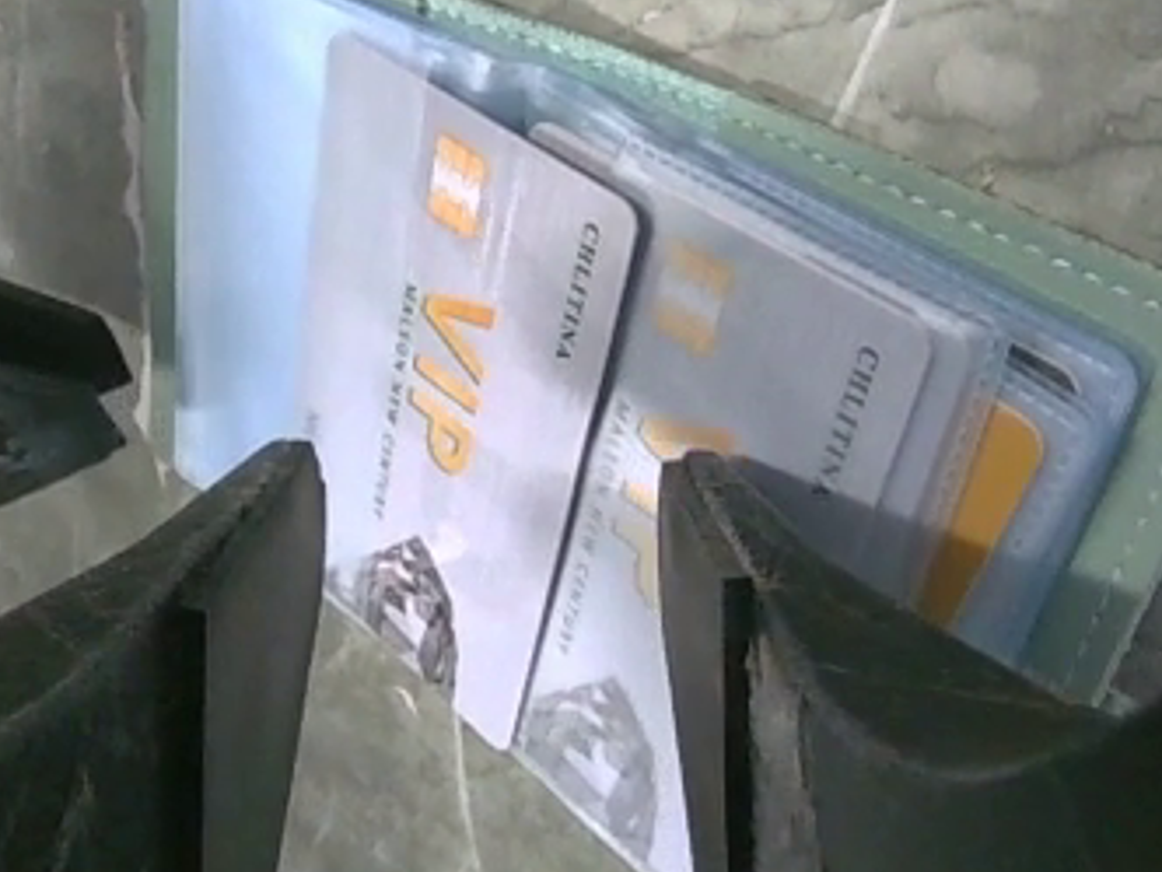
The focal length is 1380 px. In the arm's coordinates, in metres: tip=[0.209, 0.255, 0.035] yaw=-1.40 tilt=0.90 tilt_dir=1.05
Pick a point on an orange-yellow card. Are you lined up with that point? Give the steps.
Orange-yellow card: at (992, 492)
Going straight down, the gripper lands at: (617, 415)
Offset right in the picture: about 0.043 m
Offset up in the picture: about 0.004 m
Picture right, in the arm's axes = (cos(yaw), sin(yaw)) = (cos(-1.40), sin(-1.40)) = (0.170, -0.985)
Picture up, in the arm's axes = (-sin(yaw), cos(yaw)) = (0.985, 0.170)
Move = offset right * picture right + offset up * picture up = 0.043 * (0.170, -0.985) + 0.004 * (0.985, 0.170) = (0.011, -0.042) m
New position = tip + move = (0.209, 0.255) + (0.011, -0.042) = (0.220, 0.213) m
Length of the move = sqrt(0.011^2 + (-0.042)^2) = 0.043 m
Lined up (within 0.02 m)? 0.043 >= 0.02, so no
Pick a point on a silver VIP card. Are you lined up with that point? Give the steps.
Silver VIP card: at (467, 351)
Going straight down, the gripper lands at: (617, 415)
Offset right in the picture: about -0.025 m
Offset up in the picture: about 0.001 m
Picture right, in the arm's axes = (cos(yaw), sin(yaw)) = (cos(-1.40), sin(-1.40)) = (0.170, -0.985)
Picture up, in the arm's axes = (-sin(yaw), cos(yaw)) = (0.985, 0.170)
Move = offset right * picture right + offset up * picture up = -0.025 * (0.170, -0.985) + 0.001 * (0.985, 0.170) = (-0.003, 0.025) m
New position = tip + move = (0.209, 0.255) + (-0.003, 0.025) = (0.206, 0.280) m
Length of the move = sqrt((-0.003)^2 + 0.025^2) = 0.025 m
Lined up (within 0.02 m)? 0.025 >= 0.02, so no
